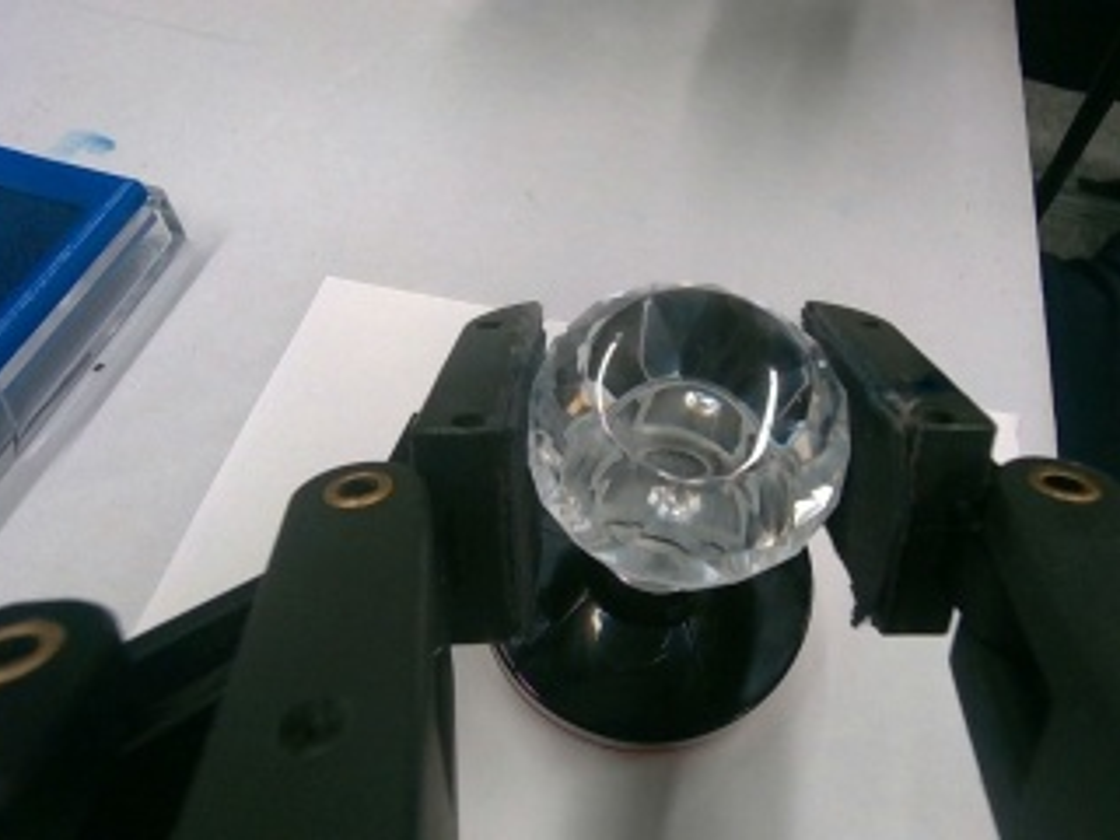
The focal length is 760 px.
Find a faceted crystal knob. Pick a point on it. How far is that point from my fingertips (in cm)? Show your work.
Where the fingertips would meet: at (668, 387), depth ≈ 10.8 cm
Faceted crystal knob: at (687, 397), depth ≈ 8.3 cm
Forward = object depth - fingertip depth = 8.3 - 10.8 = -2.5 cm
Right of the fingertips ≈ 0.1 cm
Down from the fingertips ≈ 0.2 cm
Distance = sqrt(forward^2 + right^2 + down^2) = sqrt((-2.5)^2 + 0.1^2 + 0.2^2) = 2.5 cm
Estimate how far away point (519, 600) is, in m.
0.083
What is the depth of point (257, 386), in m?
0.148
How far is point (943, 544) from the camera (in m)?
0.081
